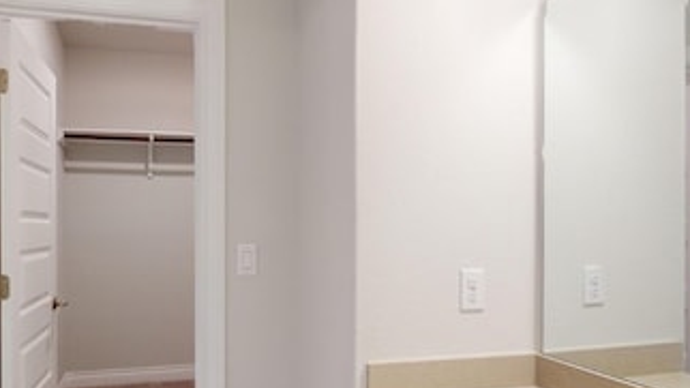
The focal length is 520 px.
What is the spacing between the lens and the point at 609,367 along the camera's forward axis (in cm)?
146

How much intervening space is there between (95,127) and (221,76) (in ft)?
8.55

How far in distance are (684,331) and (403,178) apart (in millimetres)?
762

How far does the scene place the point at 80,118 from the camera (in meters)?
3.95

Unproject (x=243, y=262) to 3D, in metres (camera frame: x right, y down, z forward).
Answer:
(-0.40, 0.26, 1.94)

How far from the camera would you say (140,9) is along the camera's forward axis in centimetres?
184

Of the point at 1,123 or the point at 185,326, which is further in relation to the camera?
the point at 185,326

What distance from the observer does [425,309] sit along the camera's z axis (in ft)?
4.99

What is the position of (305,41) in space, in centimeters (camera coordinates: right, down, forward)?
(-17, -55, 196)

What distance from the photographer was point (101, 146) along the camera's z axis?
13.3ft

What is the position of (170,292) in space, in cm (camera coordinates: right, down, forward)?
(-152, 85, 424)

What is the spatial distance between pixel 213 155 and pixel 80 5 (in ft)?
2.27

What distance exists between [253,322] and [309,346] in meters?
0.26

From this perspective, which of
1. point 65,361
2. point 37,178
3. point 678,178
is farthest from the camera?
point 65,361

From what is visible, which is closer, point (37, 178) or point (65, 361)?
point (37, 178)

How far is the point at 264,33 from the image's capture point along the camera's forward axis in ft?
6.65

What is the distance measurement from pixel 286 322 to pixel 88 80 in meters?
3.06

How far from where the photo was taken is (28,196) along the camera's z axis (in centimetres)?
197

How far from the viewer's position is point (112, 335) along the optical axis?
4024 millimetres

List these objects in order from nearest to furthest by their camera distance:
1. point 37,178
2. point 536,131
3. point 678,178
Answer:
point 678,178 < point 536,131 < point 37,178

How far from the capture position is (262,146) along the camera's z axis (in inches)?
78.6

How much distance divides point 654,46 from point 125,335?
3997mm

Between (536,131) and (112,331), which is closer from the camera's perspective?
(536,131)
